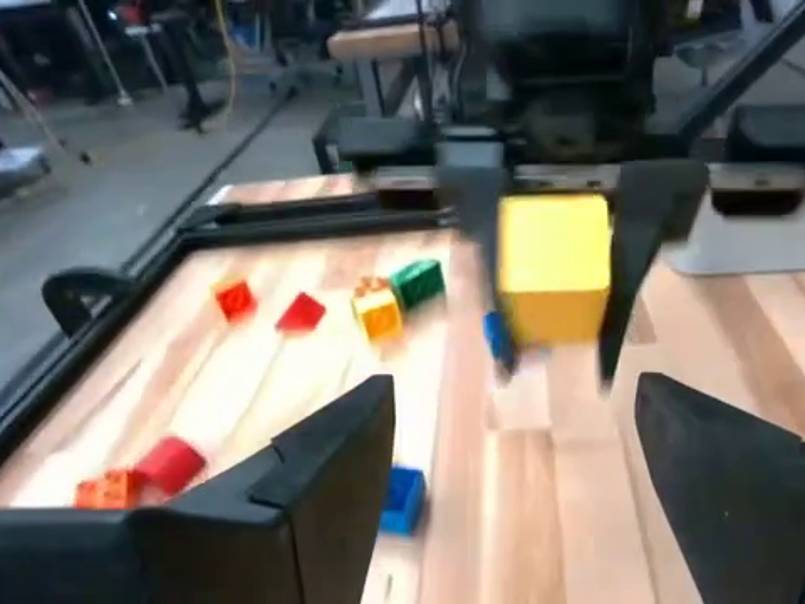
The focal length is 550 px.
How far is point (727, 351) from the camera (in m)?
0.403
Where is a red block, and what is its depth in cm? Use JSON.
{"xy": [175, 462], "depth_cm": 35.9}
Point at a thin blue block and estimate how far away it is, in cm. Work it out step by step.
Position in the image: (401, 512)
Endpoints: (396, 532), (411, 468)
Size in the image = sqrt((411 - 396)**2 + (532 - 468)**2) = 66 px
Real size ~ 3.6 cm
Depth = focal length * real size / size in the image = 550 * 3.6 / 66 = 30.0 cm
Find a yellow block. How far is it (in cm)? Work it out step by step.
Position in the image: (554, 225)
Endpoints: (554, 195), (554, 341)
Size in the image = 341 - 195 = 146 px
Real size ~ 4.8 cm
Depth = focal length * real size / size in the image = 550 * 4.8 / 146 = 18.1 cm
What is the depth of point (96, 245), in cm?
289.1
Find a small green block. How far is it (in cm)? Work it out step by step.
Position in the image: (416, 282)
Endpoints: (397, 292), (439, 271)
Size in the image = sqrt((439 - 397)**2 + (292 - 271)**2) = 47 px
Real size ~ 4.4 cm
Depth = focal length * real size / size in the image = 550 * 4.4 / 47 = 51.5 cm
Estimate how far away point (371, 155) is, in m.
0.221
